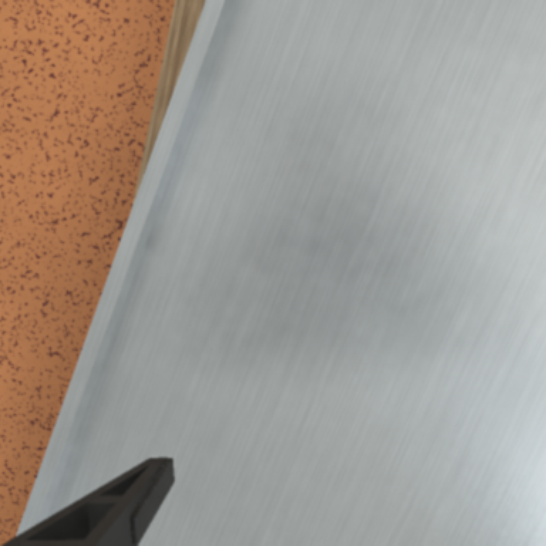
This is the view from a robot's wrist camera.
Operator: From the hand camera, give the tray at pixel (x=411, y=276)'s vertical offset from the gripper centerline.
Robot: Up 3.2cm.
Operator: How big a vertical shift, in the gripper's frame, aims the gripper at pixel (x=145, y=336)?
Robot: Up 1.4cm.
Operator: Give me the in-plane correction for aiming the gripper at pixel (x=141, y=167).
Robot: Left 6.4cm; up 6.5cm.
